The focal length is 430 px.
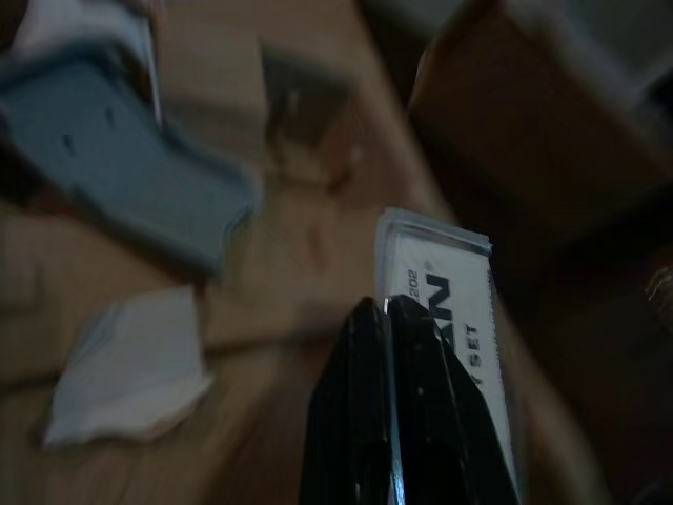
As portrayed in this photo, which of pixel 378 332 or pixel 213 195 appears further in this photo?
pixel 213 195

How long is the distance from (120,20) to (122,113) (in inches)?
1.36

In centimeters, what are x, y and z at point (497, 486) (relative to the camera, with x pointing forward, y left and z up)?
(6.2, -2.3, -3.4)

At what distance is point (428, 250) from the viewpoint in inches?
5.46

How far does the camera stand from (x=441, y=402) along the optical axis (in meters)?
0.07

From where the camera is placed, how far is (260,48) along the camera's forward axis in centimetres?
19.4

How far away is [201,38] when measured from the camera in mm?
172

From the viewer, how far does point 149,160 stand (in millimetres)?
147

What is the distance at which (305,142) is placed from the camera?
0.767 ft

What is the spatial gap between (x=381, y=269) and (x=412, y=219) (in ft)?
0.07

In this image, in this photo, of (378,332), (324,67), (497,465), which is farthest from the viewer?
(324,67)

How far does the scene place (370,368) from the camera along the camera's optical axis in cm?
8.0

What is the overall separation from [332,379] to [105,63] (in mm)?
141

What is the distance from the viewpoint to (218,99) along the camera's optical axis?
0.17 metres

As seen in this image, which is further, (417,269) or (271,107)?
(271,107)

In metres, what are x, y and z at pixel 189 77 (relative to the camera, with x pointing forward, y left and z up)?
(0.166, 0.059, 0.068)

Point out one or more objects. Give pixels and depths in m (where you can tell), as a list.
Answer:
- packet (446,315): 0.132 m
- white crumpled tissue (133,363)

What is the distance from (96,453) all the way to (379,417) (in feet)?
0.24
